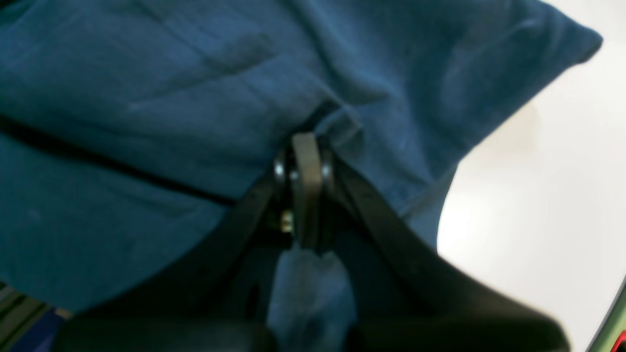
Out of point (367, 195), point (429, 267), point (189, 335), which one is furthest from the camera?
point (367, 195)

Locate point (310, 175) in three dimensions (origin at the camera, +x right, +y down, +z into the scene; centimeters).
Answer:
(-0.1, 0.0, 9.0)

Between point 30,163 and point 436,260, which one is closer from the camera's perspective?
point 436,260

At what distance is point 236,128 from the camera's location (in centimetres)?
10.6

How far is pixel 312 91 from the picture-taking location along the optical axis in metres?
0.109

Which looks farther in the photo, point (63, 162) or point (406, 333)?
point (63, 162)

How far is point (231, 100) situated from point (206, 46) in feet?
0.066

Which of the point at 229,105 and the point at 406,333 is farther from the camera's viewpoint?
the point at 229,105

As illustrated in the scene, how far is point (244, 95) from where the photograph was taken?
10.4cm

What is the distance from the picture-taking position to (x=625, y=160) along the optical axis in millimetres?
171

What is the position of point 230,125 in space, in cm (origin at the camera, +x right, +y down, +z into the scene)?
(-3.3, -2.0, 10.5)

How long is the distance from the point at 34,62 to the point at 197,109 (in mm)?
51

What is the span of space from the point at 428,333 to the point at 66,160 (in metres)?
0.134

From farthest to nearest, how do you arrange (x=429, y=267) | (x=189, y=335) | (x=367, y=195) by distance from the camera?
1. (x=367, y=195)
2. (x=429, y=267)
3. (x=189, y=335)

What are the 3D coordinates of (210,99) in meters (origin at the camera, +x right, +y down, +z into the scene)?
(-0.040, -0.029, 0.103)

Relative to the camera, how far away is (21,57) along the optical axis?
0.085 meters

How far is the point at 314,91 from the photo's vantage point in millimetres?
109

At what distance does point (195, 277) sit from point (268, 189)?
0.039 metres

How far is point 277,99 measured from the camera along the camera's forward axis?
0.106 metres

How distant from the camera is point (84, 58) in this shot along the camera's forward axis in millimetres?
88

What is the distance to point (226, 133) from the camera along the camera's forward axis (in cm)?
10.5

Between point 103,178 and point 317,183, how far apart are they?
0.087 metres

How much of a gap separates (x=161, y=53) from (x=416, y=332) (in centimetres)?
11.1
